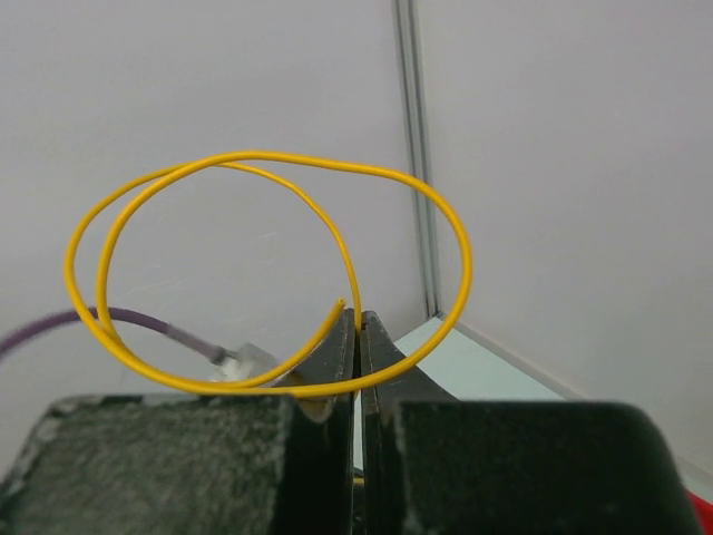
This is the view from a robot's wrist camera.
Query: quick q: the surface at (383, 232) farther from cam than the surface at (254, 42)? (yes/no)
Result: Yes
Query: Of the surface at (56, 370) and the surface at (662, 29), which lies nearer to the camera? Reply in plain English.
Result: The surface at (662, 29) is closer to the camera.
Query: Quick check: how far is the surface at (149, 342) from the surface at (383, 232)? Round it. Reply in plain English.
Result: They're about 47 cm apart.
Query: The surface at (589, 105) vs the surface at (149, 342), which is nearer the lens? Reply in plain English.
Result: Closer: the surface at (589, 105)
